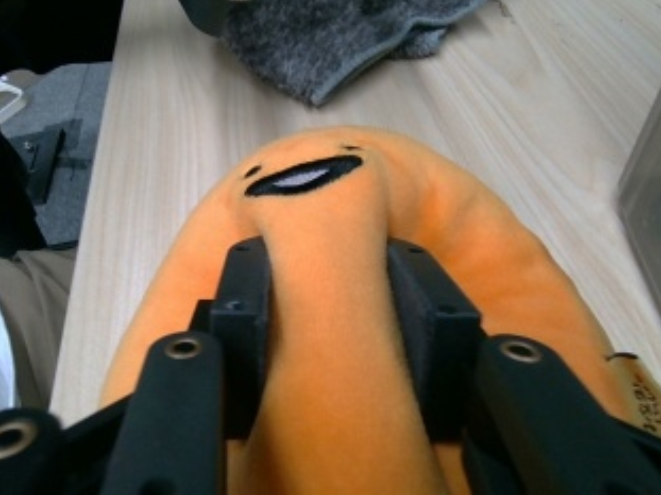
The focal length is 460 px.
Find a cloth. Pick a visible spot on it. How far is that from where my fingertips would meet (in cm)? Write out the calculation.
Where the fingertips would meet: at (314, 267), depth ≈ 11.2 cm
Cloth: at (307, 35), depth ≈ 27.5 cm
Ahead = object depth - fingertip depth = 27.5 - 11.2 = 16.3 cm
Right of the fingertips ≈ 0.8 cm
Down from the fingertips ≈ -12.9 cm
Distance = √(ahead² + right² + down²) = √(16.3² + 0.8² + (-12.9)²) = 20.8 cm
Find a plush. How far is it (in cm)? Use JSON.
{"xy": [343, 188], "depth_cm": 12.9}
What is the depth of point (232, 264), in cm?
9.3
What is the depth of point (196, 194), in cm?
23.5
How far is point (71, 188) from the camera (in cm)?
126.5
